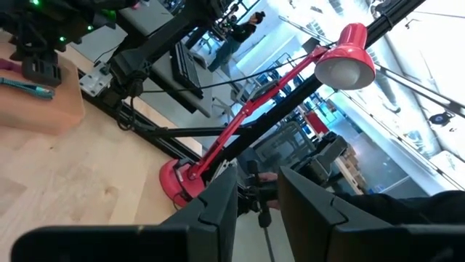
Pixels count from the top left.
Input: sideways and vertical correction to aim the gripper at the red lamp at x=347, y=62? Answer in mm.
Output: right 215 millimetres, then up 30 millimetres
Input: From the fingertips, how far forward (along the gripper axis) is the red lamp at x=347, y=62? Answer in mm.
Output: 392 millimetres
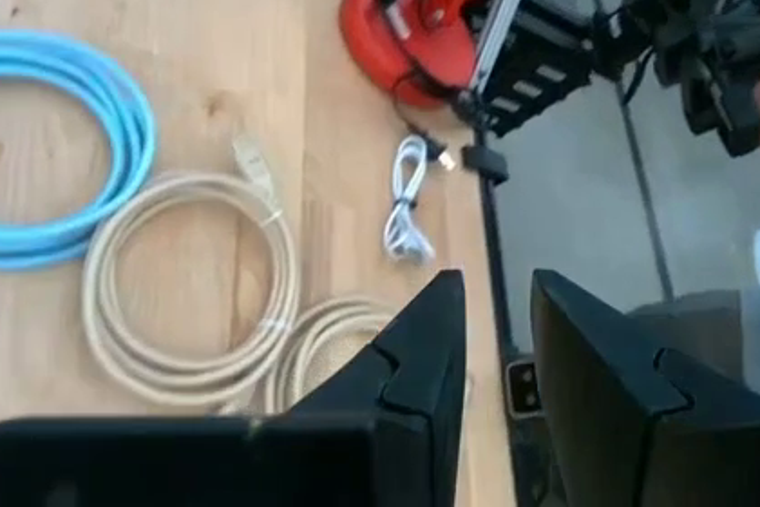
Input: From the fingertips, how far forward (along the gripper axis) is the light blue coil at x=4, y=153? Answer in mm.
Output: 225 millimetres
